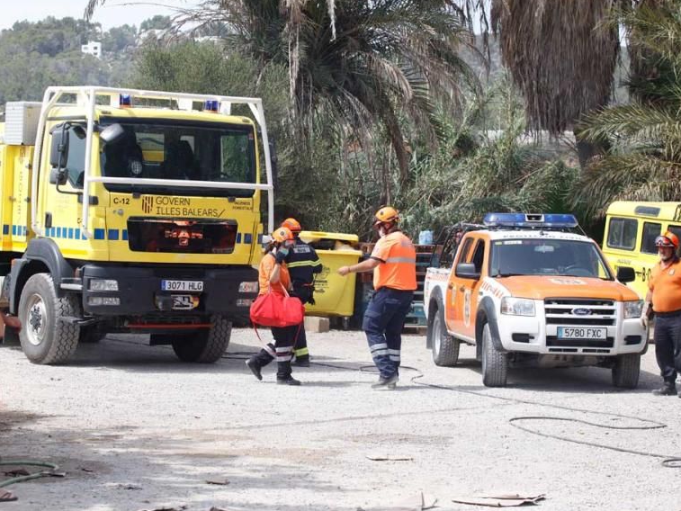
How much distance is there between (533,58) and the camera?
49005 mm

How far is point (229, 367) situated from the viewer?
2929 cm

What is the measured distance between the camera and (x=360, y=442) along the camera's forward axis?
1899 centimetres

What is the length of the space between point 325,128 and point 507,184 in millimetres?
7345

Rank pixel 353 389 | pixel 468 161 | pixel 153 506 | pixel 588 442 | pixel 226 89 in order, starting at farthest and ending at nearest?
1. pixel 468 161
2. pixel 226 89
3. pixel 353 389
4. pixel 588 442
5. pixel 153 506

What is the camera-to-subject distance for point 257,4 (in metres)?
46.9

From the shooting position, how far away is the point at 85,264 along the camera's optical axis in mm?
27285

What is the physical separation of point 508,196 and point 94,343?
62.0 ft

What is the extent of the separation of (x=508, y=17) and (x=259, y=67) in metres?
5.81

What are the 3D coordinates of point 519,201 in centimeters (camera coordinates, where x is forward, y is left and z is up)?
(5010, -376, 113)

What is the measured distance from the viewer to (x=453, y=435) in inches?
780

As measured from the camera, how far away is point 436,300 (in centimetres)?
3030

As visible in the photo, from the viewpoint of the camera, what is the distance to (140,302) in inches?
1059

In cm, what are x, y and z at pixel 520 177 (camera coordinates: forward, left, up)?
(5222, -394, 171)

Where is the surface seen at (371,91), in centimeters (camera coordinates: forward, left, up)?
(4666, -60, 322)

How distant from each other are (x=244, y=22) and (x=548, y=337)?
908 inches

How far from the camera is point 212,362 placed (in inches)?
1173

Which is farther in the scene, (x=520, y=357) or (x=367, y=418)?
(x=520, y=357)

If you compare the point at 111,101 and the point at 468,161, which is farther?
the point at 468,161

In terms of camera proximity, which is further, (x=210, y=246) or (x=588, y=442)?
(x=210, y=246)

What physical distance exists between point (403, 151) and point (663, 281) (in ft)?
74.8

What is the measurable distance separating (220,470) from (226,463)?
53cm

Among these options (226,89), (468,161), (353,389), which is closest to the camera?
(353,389)
